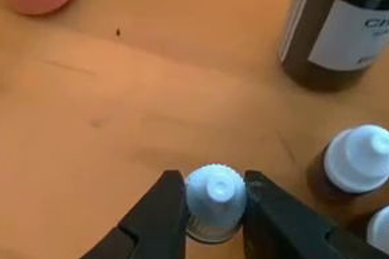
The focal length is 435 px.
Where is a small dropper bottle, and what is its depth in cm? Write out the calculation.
Location: (215, 200)
Edge pixels: (216, 164), (216, 243)
Size in pixels = 243 - 164 = 79 px
True size ≈ 1.9 cm
Distance = focal length * true size / size in pixels = 435 * 1.9 / 79 = 10.5 cm
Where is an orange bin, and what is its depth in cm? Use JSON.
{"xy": [8, 127], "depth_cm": 16.8}
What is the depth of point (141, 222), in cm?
7.6
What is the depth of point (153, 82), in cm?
16.8
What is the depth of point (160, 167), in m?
0.158
